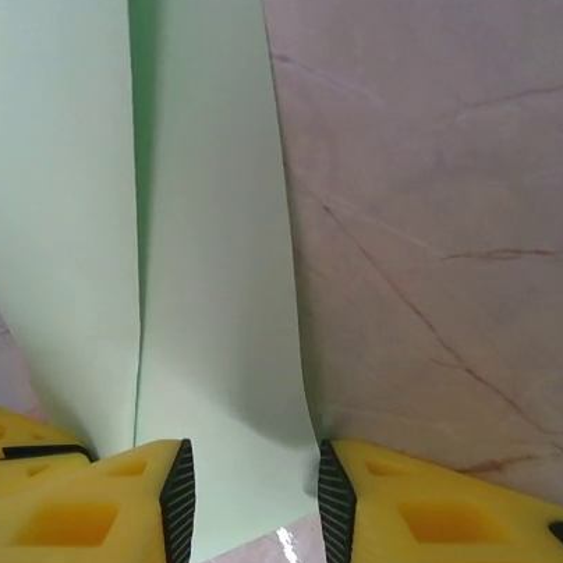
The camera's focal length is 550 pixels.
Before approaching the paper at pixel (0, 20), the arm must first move 4.6cm left and 6.8cm up.
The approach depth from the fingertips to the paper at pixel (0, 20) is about 3.8cm.
